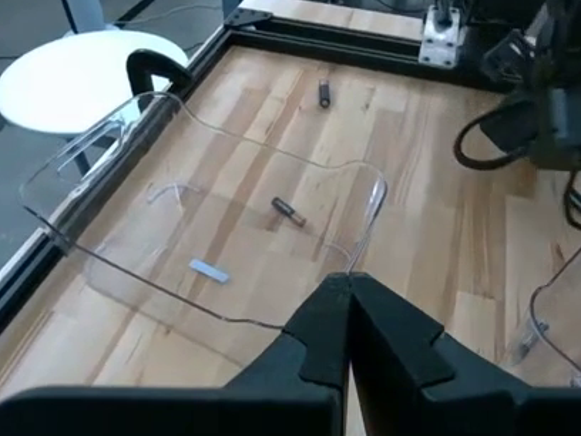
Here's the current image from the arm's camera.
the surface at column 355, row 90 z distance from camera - 63.5 centimetres
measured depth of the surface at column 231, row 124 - 58.5 centimetres
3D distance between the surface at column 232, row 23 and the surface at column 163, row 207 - 37.6 centimetres
